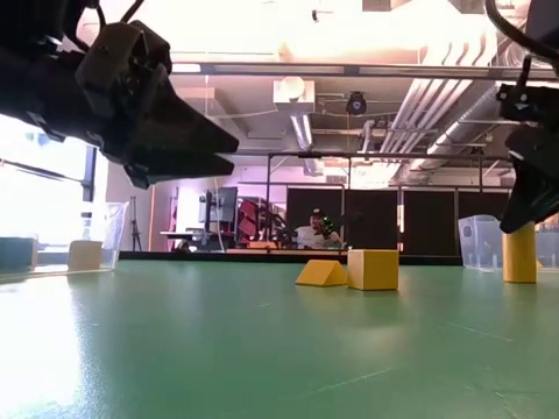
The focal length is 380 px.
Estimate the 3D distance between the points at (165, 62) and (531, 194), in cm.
34.9
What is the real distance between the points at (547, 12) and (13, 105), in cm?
39.5
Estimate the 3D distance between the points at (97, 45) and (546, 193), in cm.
34.6
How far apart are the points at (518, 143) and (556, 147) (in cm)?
2.6
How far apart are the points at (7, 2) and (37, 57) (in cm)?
3.7
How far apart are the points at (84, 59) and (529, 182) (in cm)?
34.4
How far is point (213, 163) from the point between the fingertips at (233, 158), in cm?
2.8
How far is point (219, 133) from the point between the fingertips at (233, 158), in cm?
3.5
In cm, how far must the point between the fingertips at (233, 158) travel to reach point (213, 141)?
3.6
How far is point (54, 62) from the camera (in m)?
0.28
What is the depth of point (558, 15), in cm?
26.3
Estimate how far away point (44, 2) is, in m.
0.28
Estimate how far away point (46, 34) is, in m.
0.30
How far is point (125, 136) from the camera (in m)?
0.30
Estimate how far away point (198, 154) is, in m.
0.35
